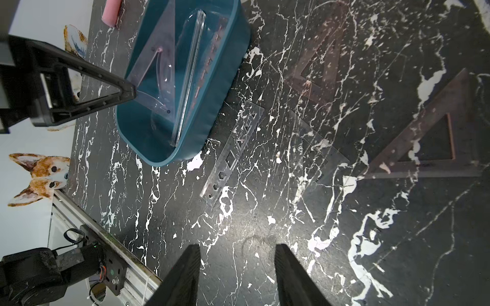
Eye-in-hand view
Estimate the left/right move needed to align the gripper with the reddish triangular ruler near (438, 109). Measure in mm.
Estimate: 179 mm right.
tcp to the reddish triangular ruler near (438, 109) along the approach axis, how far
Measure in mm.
The reddish triangular ruler near (438, 109): 99 mm.
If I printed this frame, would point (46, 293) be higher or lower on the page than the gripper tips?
In the frame, point (46, 293) appears lower than the gripper tips.
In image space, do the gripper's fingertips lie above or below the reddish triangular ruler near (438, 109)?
The gripper's fingertips appear below the reddish triangular ruler near (438, 109) in the picture.
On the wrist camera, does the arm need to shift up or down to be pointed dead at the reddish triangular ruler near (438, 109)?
Go up.
